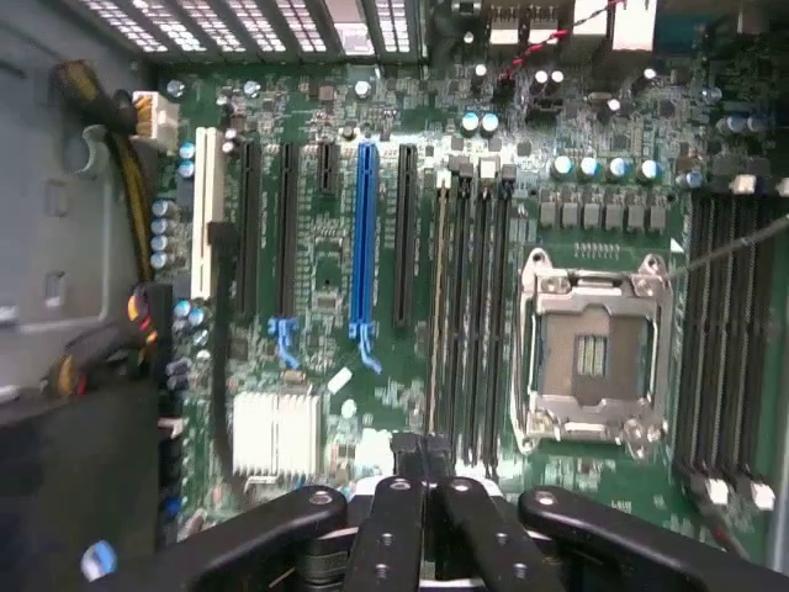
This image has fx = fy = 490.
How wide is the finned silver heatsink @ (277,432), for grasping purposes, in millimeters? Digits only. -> 45
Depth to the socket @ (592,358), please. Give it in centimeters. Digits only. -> 24.1
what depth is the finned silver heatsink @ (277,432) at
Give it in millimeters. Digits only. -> 249
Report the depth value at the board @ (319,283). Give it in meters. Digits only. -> 0.254
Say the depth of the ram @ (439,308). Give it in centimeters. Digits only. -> 24.7
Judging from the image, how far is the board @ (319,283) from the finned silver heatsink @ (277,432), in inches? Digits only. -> 3.1
